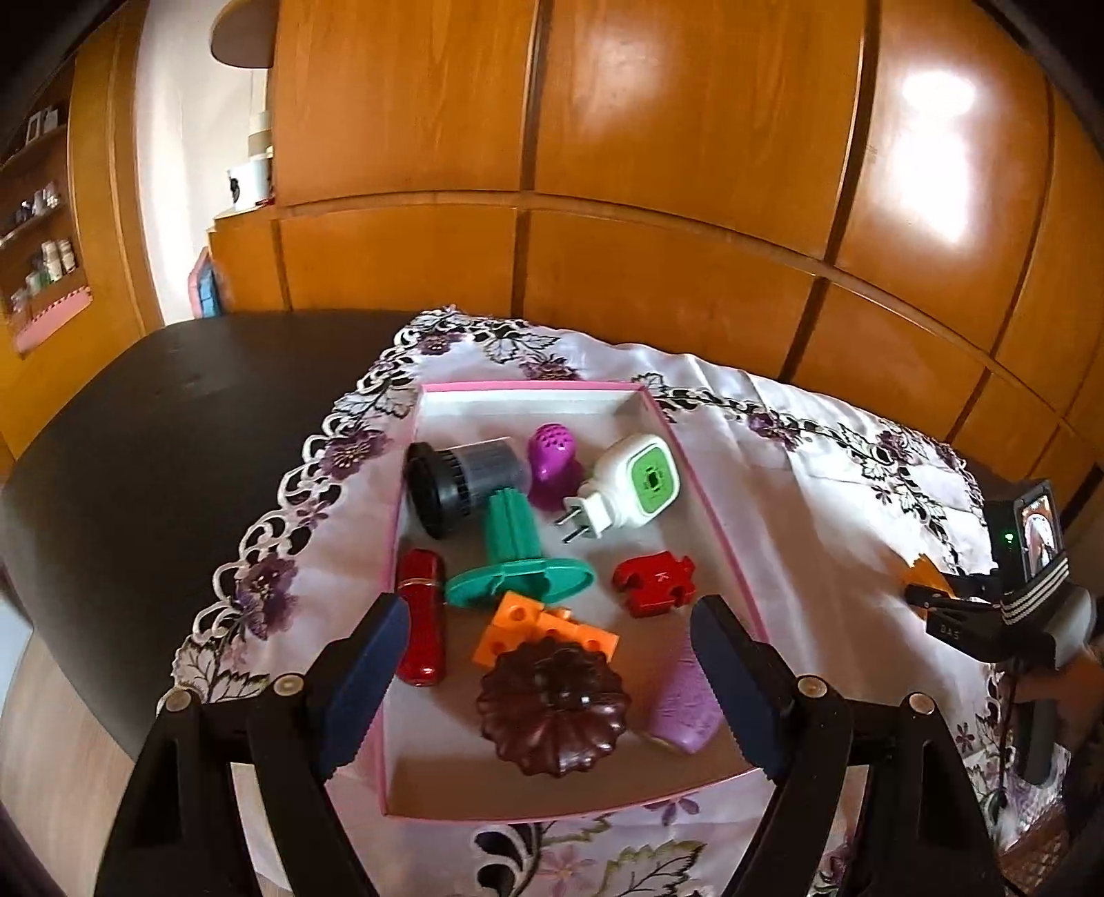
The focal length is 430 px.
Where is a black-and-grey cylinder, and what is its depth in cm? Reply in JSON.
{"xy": [459, 484], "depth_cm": 22.9}
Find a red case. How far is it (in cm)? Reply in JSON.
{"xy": [421, 625], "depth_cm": 19.1}
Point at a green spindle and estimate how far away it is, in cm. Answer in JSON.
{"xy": [515, 553], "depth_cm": 21.0}
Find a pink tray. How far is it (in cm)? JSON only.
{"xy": [711, 584], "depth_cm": 24.1}
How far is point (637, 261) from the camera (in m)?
0.457
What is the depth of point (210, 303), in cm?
58.8
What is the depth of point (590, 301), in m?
0.505
